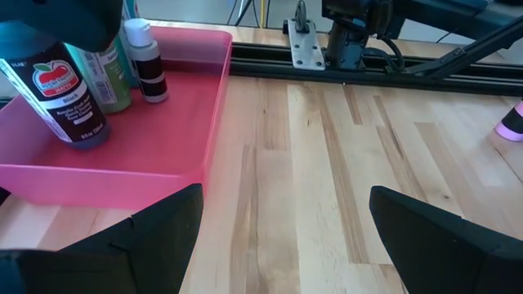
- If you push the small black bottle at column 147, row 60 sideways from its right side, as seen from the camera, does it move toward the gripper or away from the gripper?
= away from the gripper
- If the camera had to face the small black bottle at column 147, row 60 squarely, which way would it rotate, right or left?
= left
